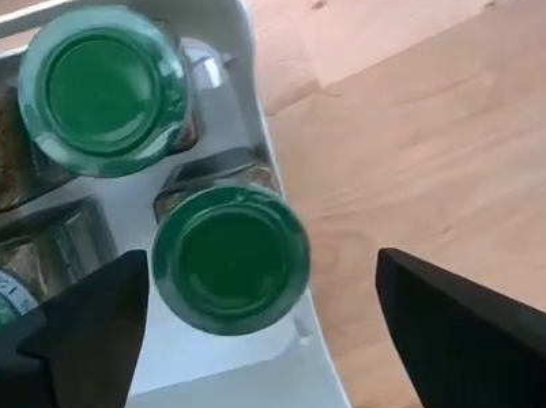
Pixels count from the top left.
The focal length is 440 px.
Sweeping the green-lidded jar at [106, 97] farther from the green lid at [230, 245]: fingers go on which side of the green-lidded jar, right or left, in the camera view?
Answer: Right
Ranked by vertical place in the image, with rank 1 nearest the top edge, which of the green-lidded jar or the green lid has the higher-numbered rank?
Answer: The green lid
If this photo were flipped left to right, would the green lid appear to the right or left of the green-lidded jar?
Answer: Left
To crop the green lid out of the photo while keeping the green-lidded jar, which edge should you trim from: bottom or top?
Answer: Bottom
